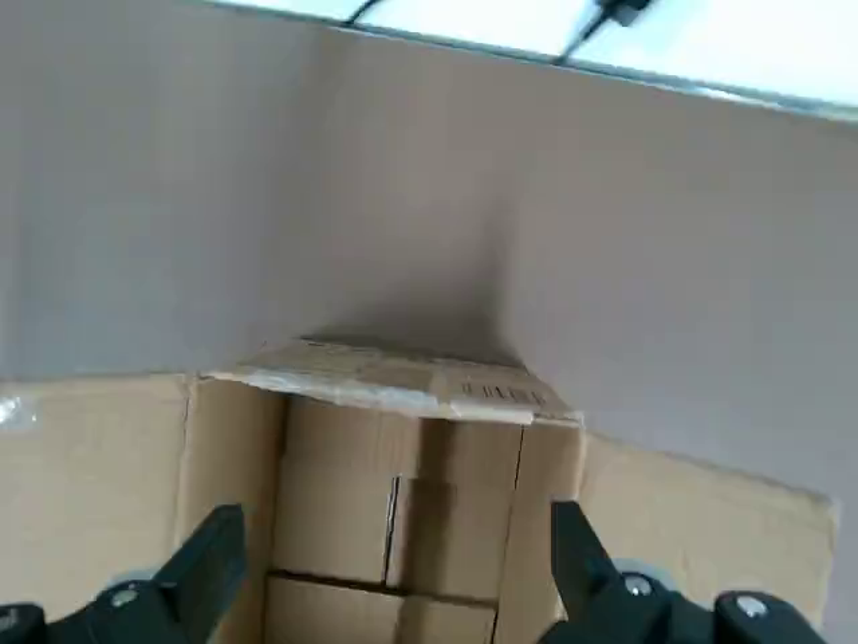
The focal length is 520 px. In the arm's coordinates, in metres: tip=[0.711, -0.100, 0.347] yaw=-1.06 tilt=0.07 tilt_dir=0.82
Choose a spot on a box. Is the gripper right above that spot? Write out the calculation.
Box: at (390, 498)
Going straight down, the gripper lands at: (422, 407)
Gap right in the image ≈ -0.040 m
Gap up in the image ≈ -0.128 m
Image right, in the arm's axes = (cos(yaw), sin(yaw)) = (cos(-1.06), sin(-1.06)) = (0.489, -0.872)
Image up, in the arm's axes = (-sin(yaw), cos(yaw)) = (0.872, 0.489)
Move = gap right × image right + gap up × image up = -0.040 × (0.489, -0.872) + (-0.128) × (0.872, 0.489) = (-0.131, -0.028) m
Goal = tip + move = (0.711, -0.100) + (-0.131, -0.028) = (0.580, -0.128) m
Length of the move = √((-0.131)² + (-0.028)²) = 0.134 m
Lined up (within 0.02 m)? 0.134 ≥ 0.02, so no
